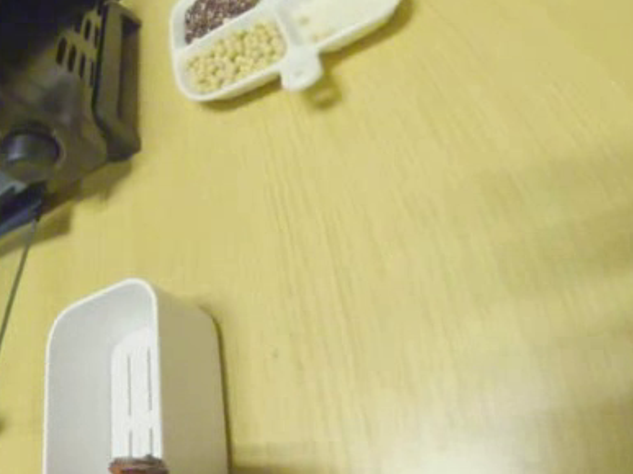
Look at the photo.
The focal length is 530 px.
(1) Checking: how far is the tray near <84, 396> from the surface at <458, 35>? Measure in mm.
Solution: ~286 mm.
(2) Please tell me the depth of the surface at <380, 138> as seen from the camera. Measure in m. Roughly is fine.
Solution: ~0.25 m.
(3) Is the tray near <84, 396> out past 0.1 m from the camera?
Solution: Yes.
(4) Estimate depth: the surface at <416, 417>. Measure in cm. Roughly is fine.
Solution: ~18 cm.
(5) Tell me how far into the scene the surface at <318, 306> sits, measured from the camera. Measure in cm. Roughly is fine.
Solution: ~22 cm.
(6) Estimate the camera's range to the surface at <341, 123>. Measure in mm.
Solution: ~268 mm.
